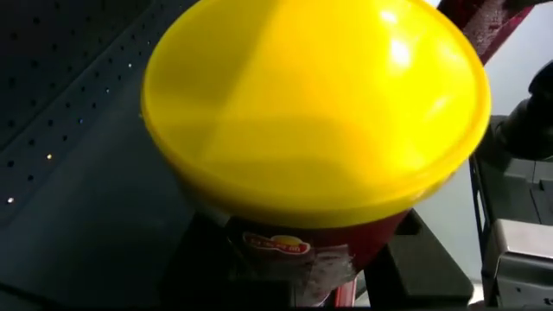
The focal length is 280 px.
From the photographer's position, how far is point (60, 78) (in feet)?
0.952

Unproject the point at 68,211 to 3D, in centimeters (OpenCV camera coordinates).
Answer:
(-19.5, 4.7, 26.8)

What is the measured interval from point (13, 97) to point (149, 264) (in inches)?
7.45

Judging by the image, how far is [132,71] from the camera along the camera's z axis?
37.9 centimetres

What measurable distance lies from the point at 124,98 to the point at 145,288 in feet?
0.758

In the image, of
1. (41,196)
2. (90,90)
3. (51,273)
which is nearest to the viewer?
(51,273)

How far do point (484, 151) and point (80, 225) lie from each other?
59.3cm

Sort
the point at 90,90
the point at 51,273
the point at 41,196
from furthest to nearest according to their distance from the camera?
1. the point at 90,90
2. the point at 41,196
3. the point at 51,273

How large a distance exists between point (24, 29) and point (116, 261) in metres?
0.219

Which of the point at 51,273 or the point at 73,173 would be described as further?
the point at 73,173

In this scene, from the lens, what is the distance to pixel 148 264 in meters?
0.249

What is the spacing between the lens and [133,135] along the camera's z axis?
323mm

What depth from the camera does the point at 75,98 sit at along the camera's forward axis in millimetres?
308

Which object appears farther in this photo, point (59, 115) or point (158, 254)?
point (59, 115)

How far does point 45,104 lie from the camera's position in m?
0.279

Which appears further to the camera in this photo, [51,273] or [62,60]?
[62,60]

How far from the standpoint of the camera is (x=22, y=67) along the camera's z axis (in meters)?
0.254

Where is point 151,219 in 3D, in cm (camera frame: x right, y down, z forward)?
(-11.7, 5.5, 26.9)

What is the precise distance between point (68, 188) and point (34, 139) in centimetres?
5.6

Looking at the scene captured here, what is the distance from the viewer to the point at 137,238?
0.852ft

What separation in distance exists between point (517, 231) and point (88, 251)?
53.3cm

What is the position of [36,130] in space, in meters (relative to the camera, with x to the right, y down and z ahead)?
(-0.230, -0.030, 0.274)

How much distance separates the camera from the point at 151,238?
261 millimetres
